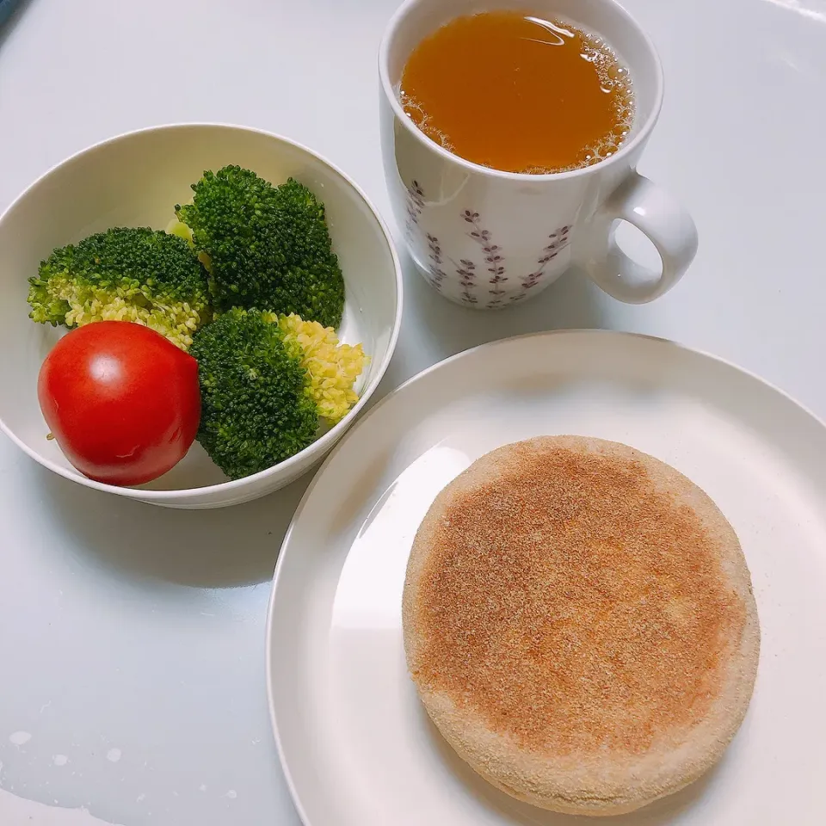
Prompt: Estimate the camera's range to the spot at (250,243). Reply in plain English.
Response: It's roughly 0.329m from the lens.

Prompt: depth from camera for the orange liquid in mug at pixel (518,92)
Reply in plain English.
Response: I'd say 0.306m.

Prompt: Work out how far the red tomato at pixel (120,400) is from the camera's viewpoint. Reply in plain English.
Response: Estimated at 0.301m.

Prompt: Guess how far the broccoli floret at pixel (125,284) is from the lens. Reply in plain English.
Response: Maybe 0.325m.

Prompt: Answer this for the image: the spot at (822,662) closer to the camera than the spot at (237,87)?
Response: yep

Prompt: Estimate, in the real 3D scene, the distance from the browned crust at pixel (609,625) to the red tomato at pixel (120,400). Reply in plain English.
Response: Around 0.145m.

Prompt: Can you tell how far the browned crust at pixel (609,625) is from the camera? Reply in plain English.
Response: About 0.301m from the camera.

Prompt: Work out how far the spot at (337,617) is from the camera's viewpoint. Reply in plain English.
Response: The depth is 0.322m.

